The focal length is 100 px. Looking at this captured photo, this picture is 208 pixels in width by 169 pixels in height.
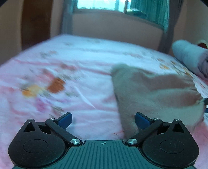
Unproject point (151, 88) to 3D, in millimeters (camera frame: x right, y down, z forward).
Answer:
(117, -5, 221)

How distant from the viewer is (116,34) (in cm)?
133.5

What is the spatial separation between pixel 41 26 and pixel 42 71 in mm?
1650

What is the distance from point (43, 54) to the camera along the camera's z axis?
401 millimetres

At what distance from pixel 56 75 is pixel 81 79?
8.3cm

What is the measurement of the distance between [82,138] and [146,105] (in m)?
0.13

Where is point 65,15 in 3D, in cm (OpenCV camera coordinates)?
(-56.3, -109.5, 100.7)

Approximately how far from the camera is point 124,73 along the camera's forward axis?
24.8 cm

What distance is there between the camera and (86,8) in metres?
1.09

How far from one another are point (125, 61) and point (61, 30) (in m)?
1.27

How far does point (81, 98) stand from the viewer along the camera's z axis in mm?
214

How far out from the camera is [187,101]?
19.1 centimetres

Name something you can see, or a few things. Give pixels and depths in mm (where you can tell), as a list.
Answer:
- bright window [98, 4]
- pink-and-white floral bedsheet [78, 62]: 358 mm

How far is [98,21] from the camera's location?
121.6 centimetres

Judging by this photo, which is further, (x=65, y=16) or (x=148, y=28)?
(x=148, y=28)

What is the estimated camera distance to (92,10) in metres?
1.11

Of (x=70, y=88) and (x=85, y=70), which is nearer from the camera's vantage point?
(x=70, y=88)

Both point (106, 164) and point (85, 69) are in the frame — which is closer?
point (106, 164)
